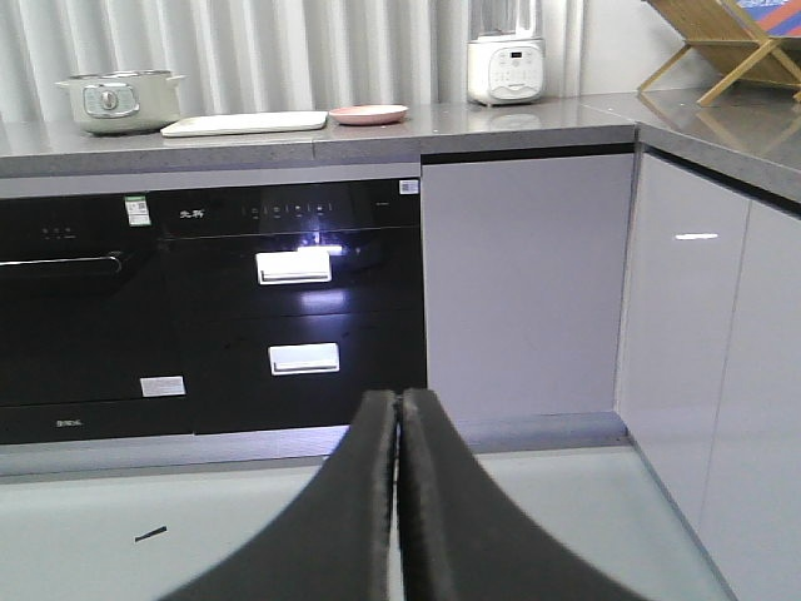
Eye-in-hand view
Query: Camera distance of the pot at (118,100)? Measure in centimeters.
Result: 142.5 centimeters
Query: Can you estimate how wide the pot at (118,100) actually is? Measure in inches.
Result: 5.3 inches
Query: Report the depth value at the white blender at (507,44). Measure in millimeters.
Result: 1633 millimeters
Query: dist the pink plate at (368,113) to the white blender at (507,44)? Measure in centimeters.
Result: 45.7 centimeters
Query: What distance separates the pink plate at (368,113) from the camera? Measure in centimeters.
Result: 145.0 centimeters
